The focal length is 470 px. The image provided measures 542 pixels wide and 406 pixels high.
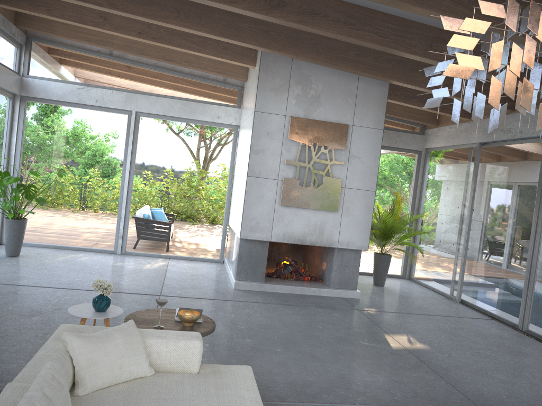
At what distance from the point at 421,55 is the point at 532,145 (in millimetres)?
2592

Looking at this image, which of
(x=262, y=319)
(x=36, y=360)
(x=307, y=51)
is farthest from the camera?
(x=307, y=51)

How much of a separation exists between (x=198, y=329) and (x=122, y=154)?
230 inches

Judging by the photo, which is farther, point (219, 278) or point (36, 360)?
point (219, 278)

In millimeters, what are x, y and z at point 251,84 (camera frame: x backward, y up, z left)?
(-7789, 1963, 329)

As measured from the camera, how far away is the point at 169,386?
2905 mm

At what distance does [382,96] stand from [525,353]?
13.3 ft

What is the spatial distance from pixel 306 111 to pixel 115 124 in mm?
3765

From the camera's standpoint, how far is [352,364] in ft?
14.8

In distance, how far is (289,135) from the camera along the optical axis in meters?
7.02

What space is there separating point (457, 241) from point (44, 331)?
6.63 m

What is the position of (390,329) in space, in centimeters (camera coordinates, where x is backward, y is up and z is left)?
(-589, -159, -150)

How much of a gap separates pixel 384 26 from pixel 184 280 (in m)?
4.54

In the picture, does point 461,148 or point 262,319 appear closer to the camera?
point 262,319

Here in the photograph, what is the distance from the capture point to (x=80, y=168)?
8.62 metres

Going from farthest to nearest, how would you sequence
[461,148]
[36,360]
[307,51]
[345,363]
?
[461,148] > [307,51] > [345,363] > [36,360]

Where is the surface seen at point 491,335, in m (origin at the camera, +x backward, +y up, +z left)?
(-6.13, -1.74, -2.88)

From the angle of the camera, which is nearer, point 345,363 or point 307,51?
point 345,363

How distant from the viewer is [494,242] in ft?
24.3

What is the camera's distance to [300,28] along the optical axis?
5319mm

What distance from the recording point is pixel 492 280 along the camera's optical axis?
24.0 feet

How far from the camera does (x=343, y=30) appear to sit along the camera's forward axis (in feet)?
17.3

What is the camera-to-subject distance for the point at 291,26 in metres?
5.30
